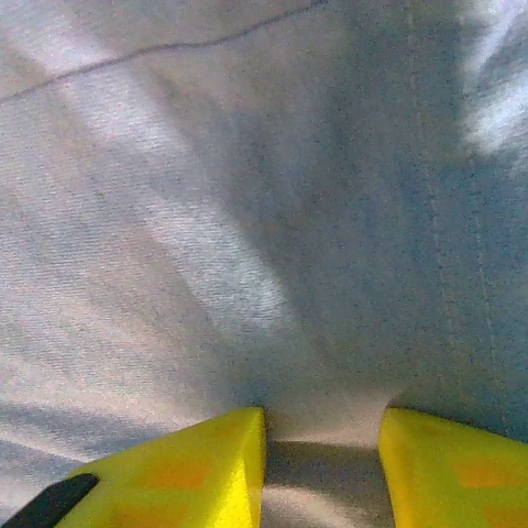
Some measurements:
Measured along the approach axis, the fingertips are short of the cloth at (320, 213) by 0.6 centimetres.
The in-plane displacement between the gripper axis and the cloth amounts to 0.1 centimetres left and 4.6 centimetres up.
